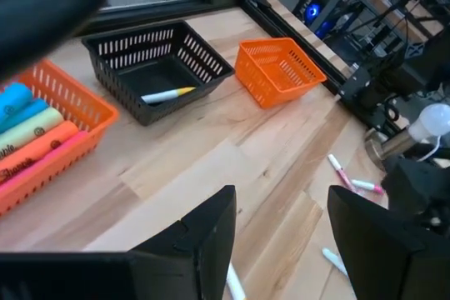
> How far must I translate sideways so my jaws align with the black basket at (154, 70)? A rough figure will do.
It comes to 6in to the left.
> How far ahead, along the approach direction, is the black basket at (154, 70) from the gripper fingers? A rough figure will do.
Something like 12in.
